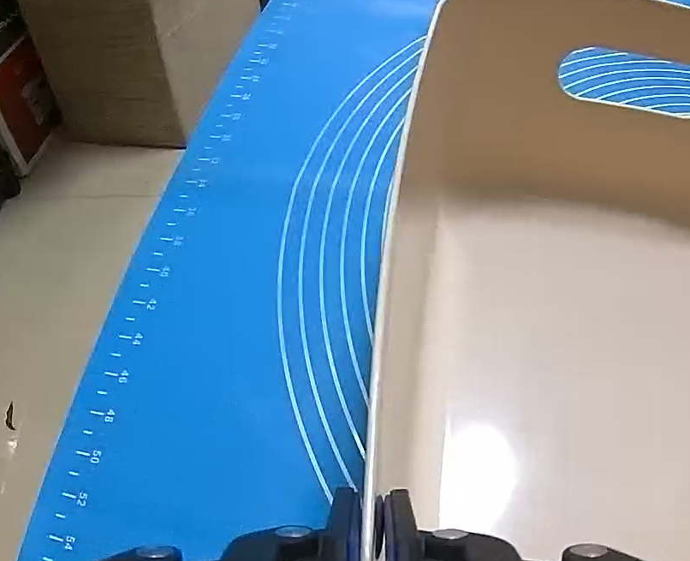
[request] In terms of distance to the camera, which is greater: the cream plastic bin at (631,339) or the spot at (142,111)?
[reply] The spot at (142,111)
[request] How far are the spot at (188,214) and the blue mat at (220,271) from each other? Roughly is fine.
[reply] 4cm
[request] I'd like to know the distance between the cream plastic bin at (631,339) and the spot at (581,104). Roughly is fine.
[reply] 11cm
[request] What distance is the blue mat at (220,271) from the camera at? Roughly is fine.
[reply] 30cm
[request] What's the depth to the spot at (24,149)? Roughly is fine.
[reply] 99cm
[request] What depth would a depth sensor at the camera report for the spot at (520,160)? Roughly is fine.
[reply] 30cm
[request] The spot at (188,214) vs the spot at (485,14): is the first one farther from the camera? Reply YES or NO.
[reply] YES
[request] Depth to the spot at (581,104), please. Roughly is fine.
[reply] 28cm
